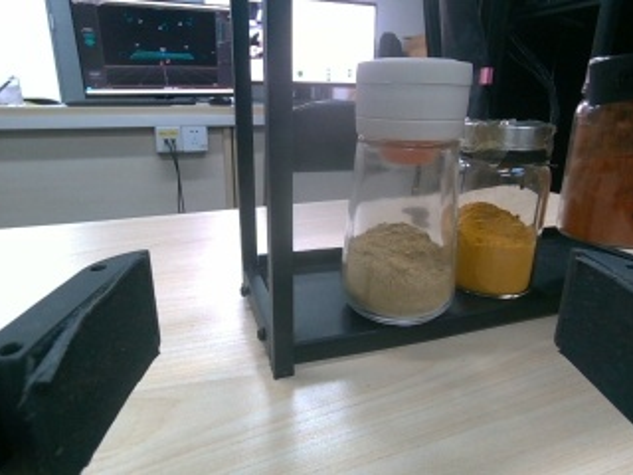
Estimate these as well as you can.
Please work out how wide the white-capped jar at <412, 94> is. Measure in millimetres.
59 millimetres
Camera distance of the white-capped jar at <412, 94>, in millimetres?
230 millimetres
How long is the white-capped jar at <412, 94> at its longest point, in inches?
5.9 inches
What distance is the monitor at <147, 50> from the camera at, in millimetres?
1724 millimetres
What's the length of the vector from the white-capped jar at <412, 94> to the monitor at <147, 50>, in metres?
1.797 metres
